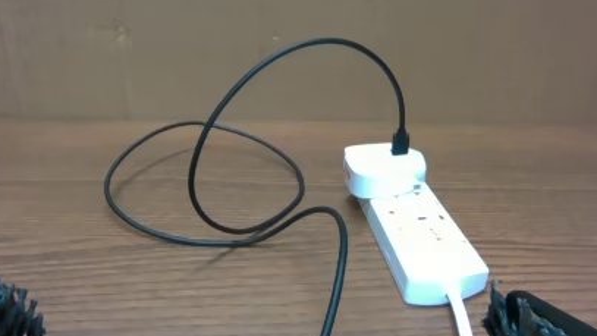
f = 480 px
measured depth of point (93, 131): 58.4 centimetres
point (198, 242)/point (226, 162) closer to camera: Point (198, 242)
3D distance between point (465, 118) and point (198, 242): 40.9 centimetres
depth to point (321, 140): 58.3 centimetres
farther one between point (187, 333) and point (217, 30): Point (217, 30)
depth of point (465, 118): 63.9 centimetres
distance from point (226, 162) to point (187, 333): 23.8 centimetres
